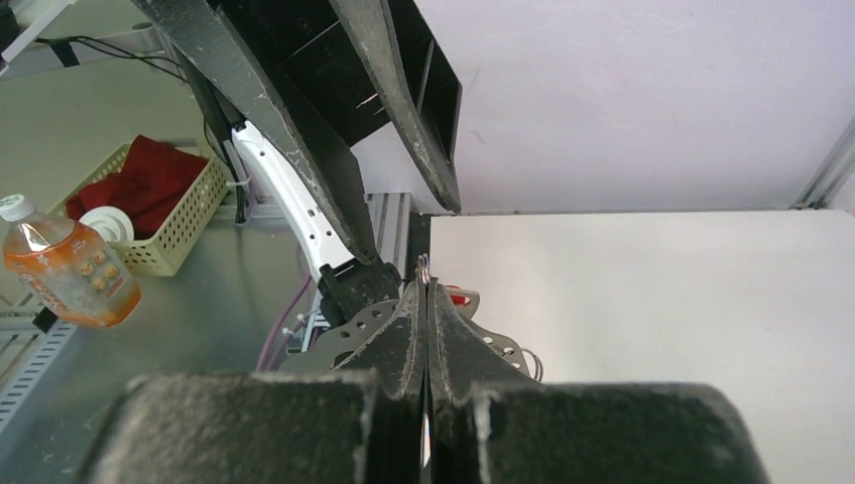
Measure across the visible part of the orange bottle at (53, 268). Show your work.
Actual span ≈ 10.2 cm
Edges: (32, 290), (92, 229)
Apparent span = sqrt((92 - 32)^2 + (290 - 229)^2) = 86 px
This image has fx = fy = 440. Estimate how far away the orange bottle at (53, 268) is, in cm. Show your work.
Distance = focal length * actual span / apparent span = 440 * 10.2 / 86 = 52.2 cm
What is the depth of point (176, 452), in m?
0.03
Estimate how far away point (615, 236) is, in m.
0.70
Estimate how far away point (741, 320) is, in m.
0.58
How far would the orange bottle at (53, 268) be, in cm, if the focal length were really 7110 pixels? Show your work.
Distance = focal length * actual span / apparent span = 7110 * 10.2 / 86 = 843.3 cm
